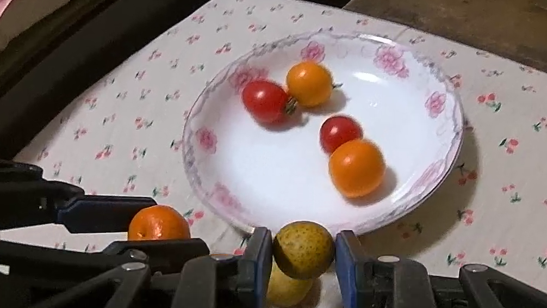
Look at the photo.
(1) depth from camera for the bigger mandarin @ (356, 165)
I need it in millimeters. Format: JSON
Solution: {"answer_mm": 232}
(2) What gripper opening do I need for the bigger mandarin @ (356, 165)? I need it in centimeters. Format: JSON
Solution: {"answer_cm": 3.3}
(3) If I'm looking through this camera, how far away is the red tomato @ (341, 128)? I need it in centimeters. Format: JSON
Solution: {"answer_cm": 25.7}
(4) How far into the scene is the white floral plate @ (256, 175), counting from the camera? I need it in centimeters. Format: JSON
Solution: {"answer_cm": 27.4}
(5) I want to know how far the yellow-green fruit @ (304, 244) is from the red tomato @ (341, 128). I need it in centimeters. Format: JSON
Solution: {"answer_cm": 12.8}
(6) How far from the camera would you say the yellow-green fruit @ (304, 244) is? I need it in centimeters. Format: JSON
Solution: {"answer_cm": 13.9}
